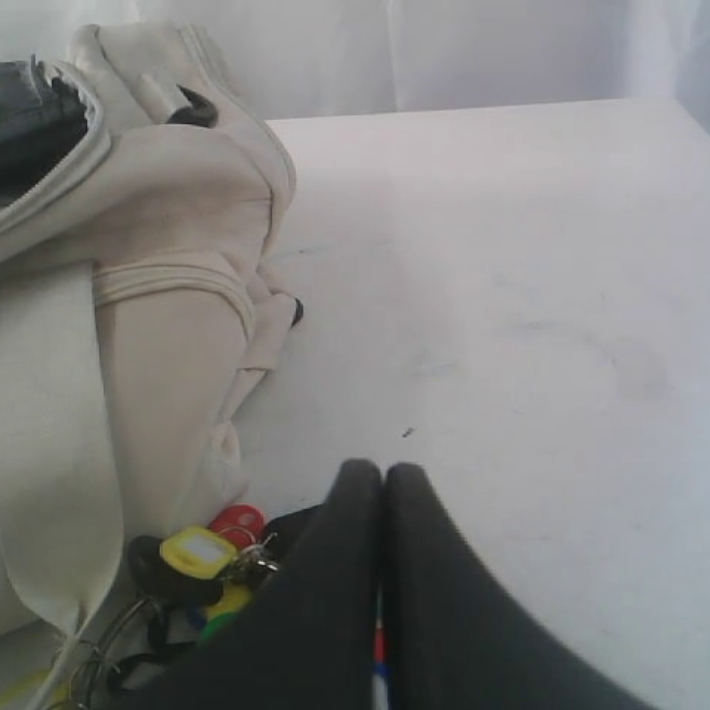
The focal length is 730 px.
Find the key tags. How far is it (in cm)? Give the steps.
Position in the image: (200, 552)
Opposite edges: (172, 535), (222, 569)
Apparent size = sqrt((222 - 172)^2 + (569 - 535)^2) = 60 px
Actual size ≈ 2.2 cm
Distance from the camera = focal length * actual size / apparent size = 730 * 2.2 / 60 = 26.8 cm
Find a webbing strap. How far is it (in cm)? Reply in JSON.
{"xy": [52, 401], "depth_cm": 24.8}
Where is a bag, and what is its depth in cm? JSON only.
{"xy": [164, 266], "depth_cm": 27.5}
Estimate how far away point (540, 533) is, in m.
0.306
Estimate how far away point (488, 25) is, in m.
0.740
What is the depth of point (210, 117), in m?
0.359
